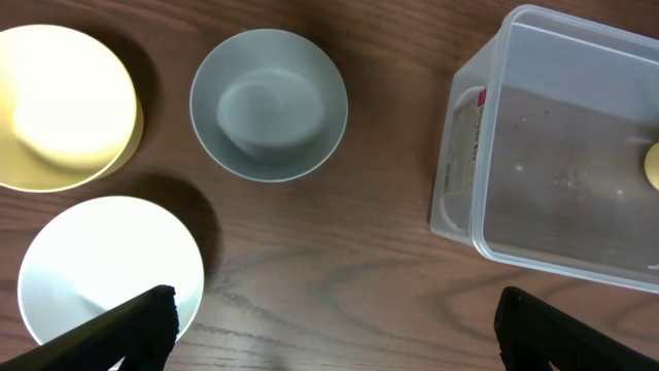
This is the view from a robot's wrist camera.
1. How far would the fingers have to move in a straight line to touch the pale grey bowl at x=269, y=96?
0.242 metres
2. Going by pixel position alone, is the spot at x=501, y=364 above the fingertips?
no
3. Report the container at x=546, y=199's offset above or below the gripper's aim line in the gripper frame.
0.088 metres down
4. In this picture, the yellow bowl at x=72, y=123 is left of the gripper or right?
left
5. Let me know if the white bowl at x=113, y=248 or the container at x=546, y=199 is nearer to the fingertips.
the white bowl
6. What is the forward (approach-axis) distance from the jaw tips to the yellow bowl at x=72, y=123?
0.199 metres
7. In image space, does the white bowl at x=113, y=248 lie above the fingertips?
yes
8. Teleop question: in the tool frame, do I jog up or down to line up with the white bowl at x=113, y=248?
down
